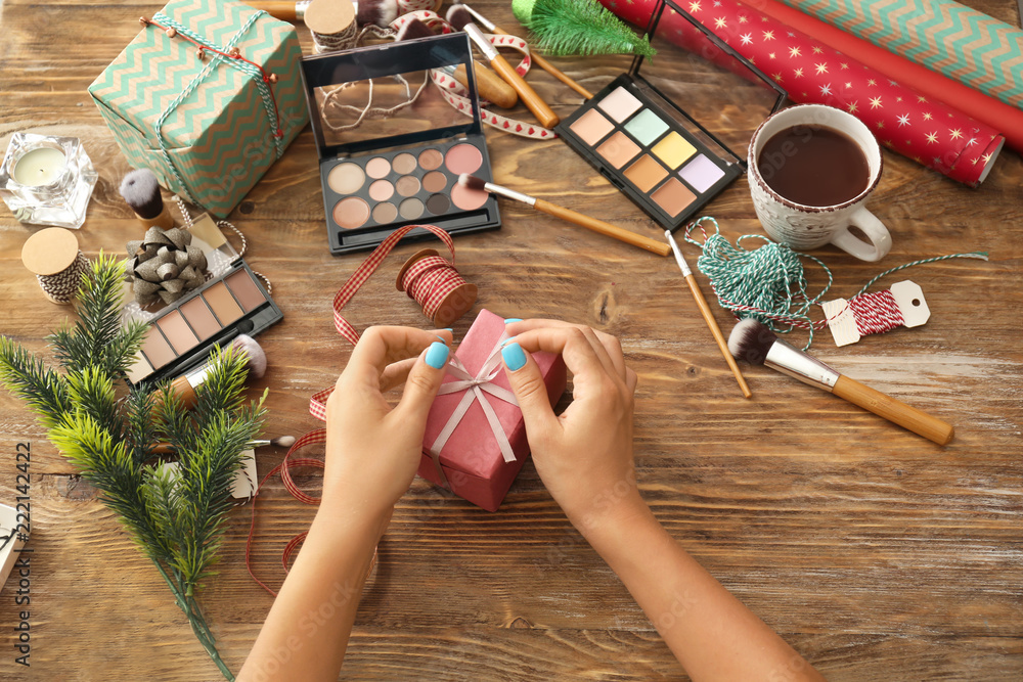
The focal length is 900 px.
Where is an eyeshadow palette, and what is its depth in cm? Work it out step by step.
Location: (396, 143)
Edge pixels: (367, 47), (423, 235)
Size in pixels = √((423 - 367)² + (235 - 47)²) = 196 px
True size ≈ 14.5 cm
Distance = focal length × true size / size in pixels = 900 × 14.5 / 196 = 66.6 cm
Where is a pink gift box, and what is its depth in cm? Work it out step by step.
Location: (476, 424)
Edge pixels: (463, 498), (502, 318)
Size in pixels = √((502 - 463)² + (498 - 318)²) = 184 px
True size ≈ 11.2 cm
Distance = focal length × true size / size in pixels = 900 × 11.2 / 184 = 54.8 cm
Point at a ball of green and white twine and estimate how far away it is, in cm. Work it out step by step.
Location: (771, 279)
Edge pixels: (698, 267), (986, 259)
Size in pixels = √((986 - 698)² + (267 - 259)²) = 288 px
True size ≈ 19.9 cm
Distance = focal length × true size / size in pixels = 900 × 19.9 / 288 = 62.2 cm
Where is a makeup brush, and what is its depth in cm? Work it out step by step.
Location: (829, 379)
Edge pixels: (732, 332), (951, 439)
Size in pixels = √((951 - 732)² + (439 - 332)²) = 244 px
True size ≈ 16.2 cm
Distance = focal length × true size / size in pixels = 900 × 16.2 / 244 = 59.8 cm
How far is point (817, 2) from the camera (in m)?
0.682
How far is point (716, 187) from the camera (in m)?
0.654
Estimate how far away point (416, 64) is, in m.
0.658
